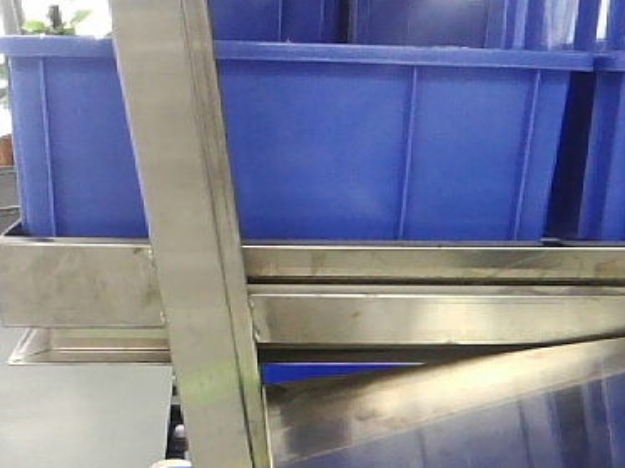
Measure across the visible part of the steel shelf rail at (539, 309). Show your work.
True size ≈ 4.3 cm
Endpoints: (539, 288), (539, 343)
Size in pixels = 343 - 288 = 55 px
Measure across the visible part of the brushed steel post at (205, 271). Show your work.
True size ≈ 6.4 cm
Endpoints: (157, 278), (243, 266)
Size in pixels = sqrt((243 - 157)^2 + (278 - 266)^2) = 87 px
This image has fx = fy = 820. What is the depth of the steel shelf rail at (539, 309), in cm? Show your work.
Distance = focal length * true size / size in pixels = 820 * 4.3 / 55 = 64.1 cm
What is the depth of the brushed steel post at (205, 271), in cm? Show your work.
Distance = focal length * true size / size in pixels = 820 * 6.4 / 87 = 60.3 cm
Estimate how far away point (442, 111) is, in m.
0.673
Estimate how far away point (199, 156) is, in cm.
58.5
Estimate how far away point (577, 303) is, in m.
0.646
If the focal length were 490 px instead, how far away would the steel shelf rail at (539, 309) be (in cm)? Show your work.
Distance = focal length * true size / size in pixels = 490 * 4.3 / 55 = 38.3 cm
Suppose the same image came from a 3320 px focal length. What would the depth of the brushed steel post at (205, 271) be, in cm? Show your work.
Distance = focal length * true size / size in pixels = 3320 * 6.4 / 87 = 244.2 cm
